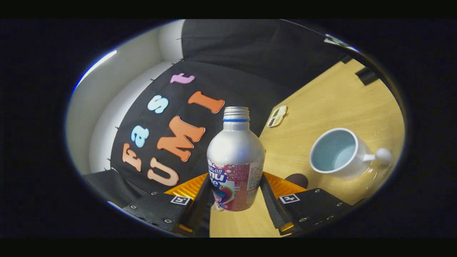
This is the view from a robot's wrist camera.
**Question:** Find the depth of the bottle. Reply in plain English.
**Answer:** The depth is 10.0 centimetres.

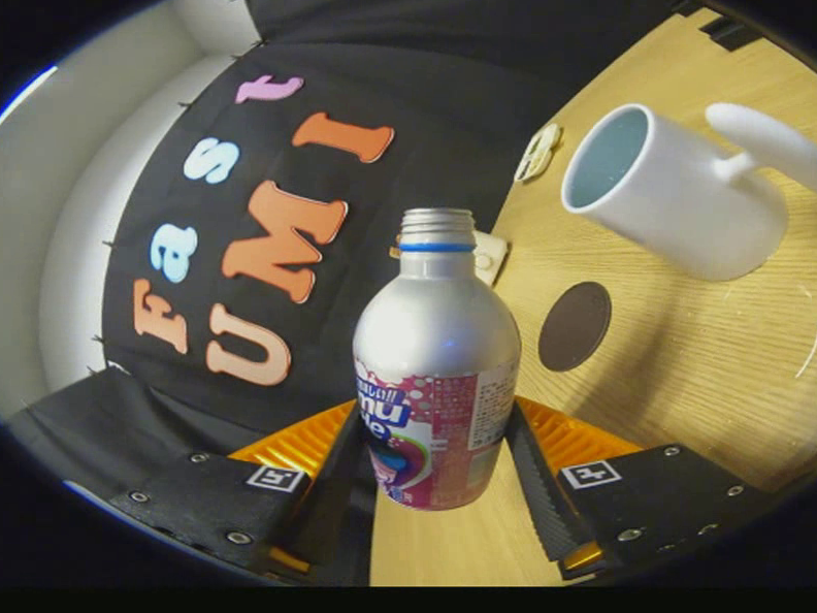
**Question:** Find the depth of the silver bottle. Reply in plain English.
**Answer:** The depth is 10.0 centimetres.

